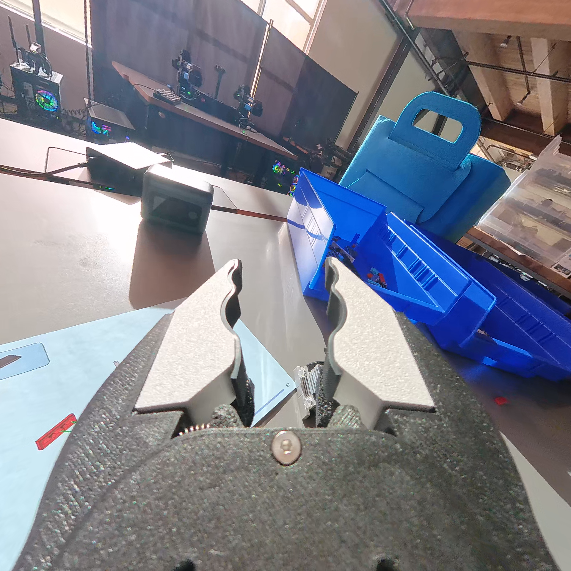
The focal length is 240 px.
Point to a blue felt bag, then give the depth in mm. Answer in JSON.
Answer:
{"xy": [432, 173], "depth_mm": 519}

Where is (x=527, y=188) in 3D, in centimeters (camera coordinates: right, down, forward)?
(130.7, -52.6, 129.3)

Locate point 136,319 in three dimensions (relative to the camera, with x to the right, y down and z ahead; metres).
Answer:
(-0.117, 0.027, 0.187)

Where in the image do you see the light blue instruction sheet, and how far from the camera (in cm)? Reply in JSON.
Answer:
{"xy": [77, 370], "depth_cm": 14.4}

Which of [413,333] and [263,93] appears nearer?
[413,333]

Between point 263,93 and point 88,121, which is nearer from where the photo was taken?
point 88,121

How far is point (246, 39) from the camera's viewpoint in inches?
113.81

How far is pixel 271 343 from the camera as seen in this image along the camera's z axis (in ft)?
0.75

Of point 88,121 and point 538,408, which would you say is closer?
point 538,408

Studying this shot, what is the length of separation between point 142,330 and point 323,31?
4814 mm

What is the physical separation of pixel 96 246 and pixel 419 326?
1.428 ft

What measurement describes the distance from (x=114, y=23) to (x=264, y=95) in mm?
1772

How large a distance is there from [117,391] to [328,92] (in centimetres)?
491.7

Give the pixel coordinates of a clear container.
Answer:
(531, 210)

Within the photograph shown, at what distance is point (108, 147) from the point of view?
35.0 cm

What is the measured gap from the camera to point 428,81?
15.668 feet

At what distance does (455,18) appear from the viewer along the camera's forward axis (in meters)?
3.06

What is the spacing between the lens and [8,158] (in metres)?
0.28

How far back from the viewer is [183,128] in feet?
9.17

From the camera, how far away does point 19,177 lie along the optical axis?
259 mm
